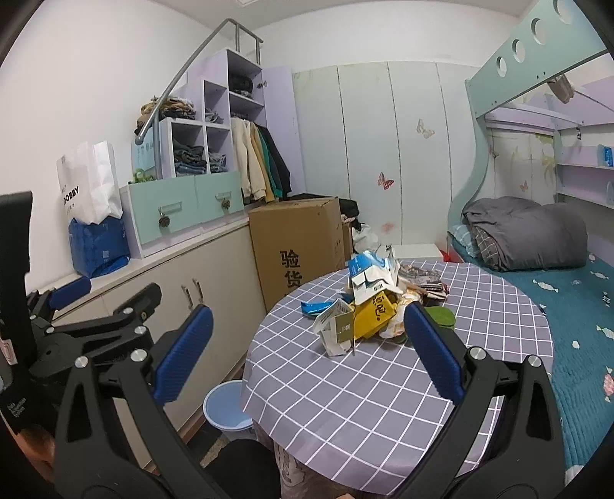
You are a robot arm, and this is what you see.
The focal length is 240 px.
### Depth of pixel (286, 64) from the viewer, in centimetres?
161.2

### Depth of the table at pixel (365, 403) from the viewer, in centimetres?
22.7

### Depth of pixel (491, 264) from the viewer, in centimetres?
96.9

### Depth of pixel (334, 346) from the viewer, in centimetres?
31.9

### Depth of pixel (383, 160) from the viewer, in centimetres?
162.4

